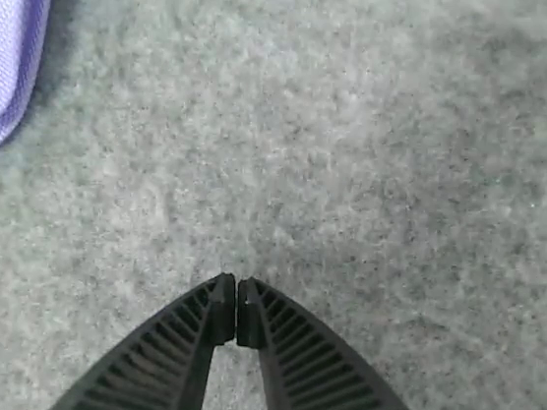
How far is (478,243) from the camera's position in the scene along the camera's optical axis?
135 mm

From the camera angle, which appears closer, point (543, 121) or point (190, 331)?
point (190, 331)

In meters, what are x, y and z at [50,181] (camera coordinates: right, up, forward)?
(-0.071, 0.007, 0.142)

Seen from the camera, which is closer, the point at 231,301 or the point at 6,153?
the point at 231,301

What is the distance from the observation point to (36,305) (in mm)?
136

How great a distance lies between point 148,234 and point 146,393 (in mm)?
64

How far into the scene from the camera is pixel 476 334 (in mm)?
131

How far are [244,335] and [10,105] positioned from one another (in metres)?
0.10

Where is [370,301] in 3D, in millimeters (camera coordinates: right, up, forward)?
(29, -29, 134)

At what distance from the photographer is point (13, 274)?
0.14 meters

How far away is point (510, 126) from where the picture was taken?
0.14 metres

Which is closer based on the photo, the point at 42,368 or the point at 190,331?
the point at 190,331

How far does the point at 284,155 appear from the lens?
0.464ft

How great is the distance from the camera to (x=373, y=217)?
137 mm

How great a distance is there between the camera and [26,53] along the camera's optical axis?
140 mm

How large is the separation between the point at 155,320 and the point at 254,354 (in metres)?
0.04

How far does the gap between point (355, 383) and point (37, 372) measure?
10.1cm

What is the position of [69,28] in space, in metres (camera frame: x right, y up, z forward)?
(-0.068, 0.059, 0.150)

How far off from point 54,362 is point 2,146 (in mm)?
71

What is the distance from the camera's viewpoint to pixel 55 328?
13.5cm
